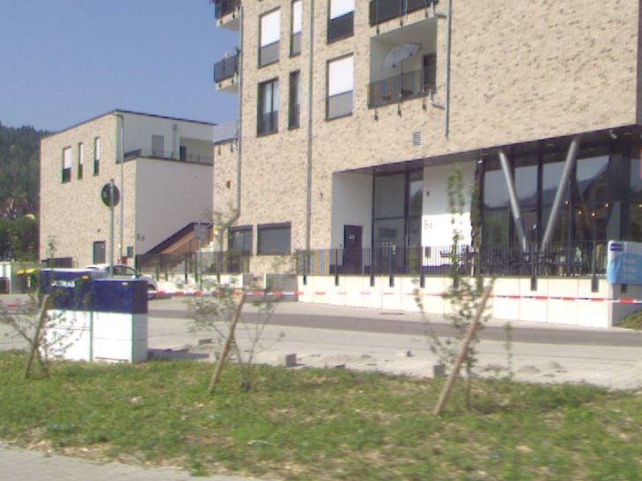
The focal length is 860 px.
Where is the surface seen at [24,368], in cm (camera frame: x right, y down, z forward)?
(-405, 170, 1201)

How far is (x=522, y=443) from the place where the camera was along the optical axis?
22.4ft

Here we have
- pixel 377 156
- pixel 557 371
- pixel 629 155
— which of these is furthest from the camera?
pixel 377 156

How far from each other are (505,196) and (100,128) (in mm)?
34125

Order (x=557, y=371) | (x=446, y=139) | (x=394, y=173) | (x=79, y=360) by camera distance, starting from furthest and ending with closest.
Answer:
(x=394, y=173)
(x=446, y=139)
(x=79, y=360)
(x=557, y=371)

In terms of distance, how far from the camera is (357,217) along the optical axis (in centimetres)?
3717

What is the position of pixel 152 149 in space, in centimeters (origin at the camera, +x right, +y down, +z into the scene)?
(-1081, -562, 5731)

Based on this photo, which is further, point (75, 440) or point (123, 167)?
point (123, 167)

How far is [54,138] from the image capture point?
66.4m

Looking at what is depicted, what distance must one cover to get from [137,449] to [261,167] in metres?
34.9

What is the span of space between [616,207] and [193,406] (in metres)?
21.5

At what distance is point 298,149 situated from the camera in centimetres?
3879

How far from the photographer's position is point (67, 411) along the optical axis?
27.5ft

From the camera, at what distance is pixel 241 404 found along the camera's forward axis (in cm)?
862

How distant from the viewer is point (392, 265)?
2777 centimetres

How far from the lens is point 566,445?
6.76m

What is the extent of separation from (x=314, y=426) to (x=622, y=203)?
2187cm

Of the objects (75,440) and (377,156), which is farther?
(377,156)

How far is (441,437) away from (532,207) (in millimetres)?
23905

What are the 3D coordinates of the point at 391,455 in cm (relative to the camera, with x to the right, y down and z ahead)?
(54, 157, 645)

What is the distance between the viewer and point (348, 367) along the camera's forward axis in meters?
11.6

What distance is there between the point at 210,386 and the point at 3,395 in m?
2.30
